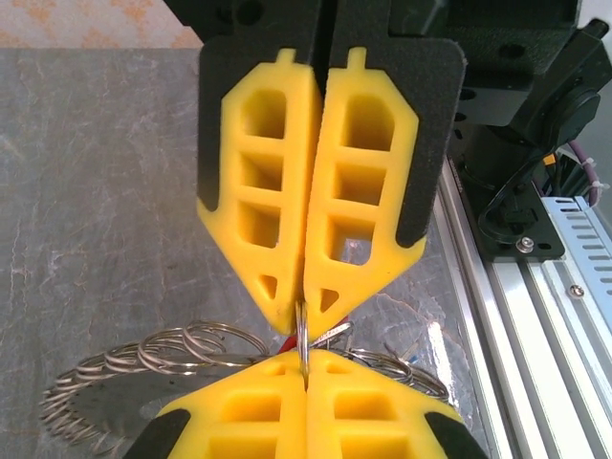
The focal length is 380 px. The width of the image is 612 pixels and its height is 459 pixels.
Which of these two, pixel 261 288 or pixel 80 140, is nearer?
pixel 261 288

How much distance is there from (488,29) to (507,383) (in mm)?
253

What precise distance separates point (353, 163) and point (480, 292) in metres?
0.27

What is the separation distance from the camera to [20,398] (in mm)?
254

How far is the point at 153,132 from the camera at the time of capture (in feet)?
1.37

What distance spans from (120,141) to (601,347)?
18.81 inches

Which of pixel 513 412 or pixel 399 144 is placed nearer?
pixel 399 144

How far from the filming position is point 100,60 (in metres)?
0.51

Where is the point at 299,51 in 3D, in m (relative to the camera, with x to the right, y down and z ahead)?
(0.000, -0.036, 0.076)

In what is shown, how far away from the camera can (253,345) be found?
0.898 ft

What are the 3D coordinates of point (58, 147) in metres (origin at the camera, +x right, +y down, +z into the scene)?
(-0.262, -0.089, 0.403)

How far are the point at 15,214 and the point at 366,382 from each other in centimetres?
39.5

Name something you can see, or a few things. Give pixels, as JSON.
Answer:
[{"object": "keyring", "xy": [303, 334]}, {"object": "silver key blade", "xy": [337, 334]}]

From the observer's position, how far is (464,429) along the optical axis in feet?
0.20

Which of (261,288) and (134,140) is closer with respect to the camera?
(261,288)

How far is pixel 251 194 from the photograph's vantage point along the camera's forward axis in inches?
3.32

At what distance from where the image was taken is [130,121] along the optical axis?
42.9 cm

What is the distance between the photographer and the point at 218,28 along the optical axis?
0.336ft
